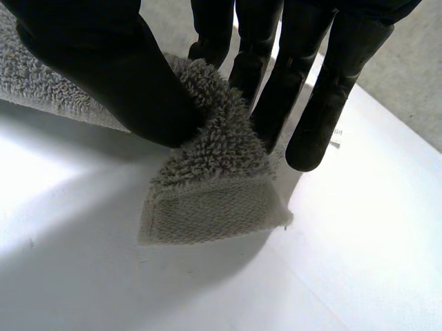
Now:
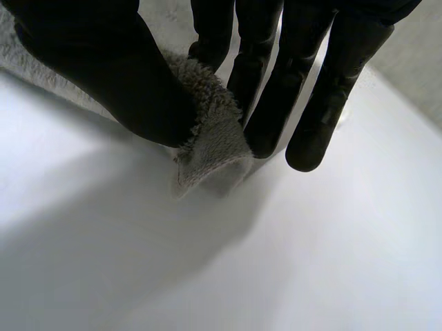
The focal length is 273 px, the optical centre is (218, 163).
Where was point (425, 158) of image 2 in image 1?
[420, 171]
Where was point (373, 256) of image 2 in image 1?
[388, 278]
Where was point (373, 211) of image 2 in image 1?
[381, 230]
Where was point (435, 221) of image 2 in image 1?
[439, 234]
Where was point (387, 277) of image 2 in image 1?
[404, 299]
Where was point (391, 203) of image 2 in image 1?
[397, 220]
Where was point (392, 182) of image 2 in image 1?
[394, 198]
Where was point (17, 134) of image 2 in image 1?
[34, 186]
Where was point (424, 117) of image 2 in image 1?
[413, 128]
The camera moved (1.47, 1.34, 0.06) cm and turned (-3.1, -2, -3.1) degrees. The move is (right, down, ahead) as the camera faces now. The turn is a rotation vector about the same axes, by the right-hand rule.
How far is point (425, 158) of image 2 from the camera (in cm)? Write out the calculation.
In image 1: (420, 171)
Lens distortion: small
Without the rotation = (420, 171) rotated by (3.1, 2, 3.1) degrees = (435, 168)
Parallax in x = 435 - 425 = 10 px
Pixels from centre = 435 - 218 = 217 px
Depth = (focal length × move right - pixels from centre × move ahead) / parallax = (273 × 1.47 - 217 × 0.06) / 10 = (401.31 - 13.02) / 10 = 388.29 / 10 = 38.8 cm
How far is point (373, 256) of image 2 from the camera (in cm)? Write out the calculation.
In image 1: (388, 278)
Lens distortion: small
Without the rotation = (388, 278) rotated by (3.1, 2, 3.1) degrees = (391, 272)
Parallax in x = 391 - 373 = 18 px
Pixels from centre = 391 - 218 = 173 px
Depth = (focal length × move right - pixels from centre × move ahead) / parallax = (273 × 1.47 - 173 × 0.06) / 18 = (401.31 - 10.38) / 18 = 390.93 / 18 = 21.7 cm
